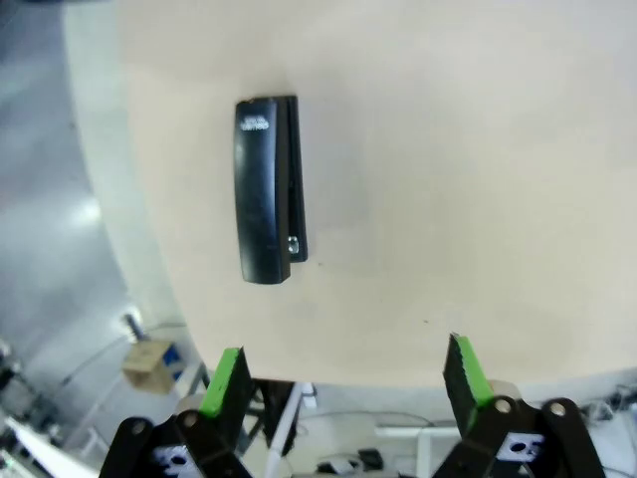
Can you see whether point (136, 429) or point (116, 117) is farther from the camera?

Point (116, 117)

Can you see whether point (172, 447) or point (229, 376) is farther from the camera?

Point (229, 376)

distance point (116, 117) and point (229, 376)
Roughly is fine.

1.10 m

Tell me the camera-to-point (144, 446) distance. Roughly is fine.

0.08 m

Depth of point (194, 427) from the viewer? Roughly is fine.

0.09 m

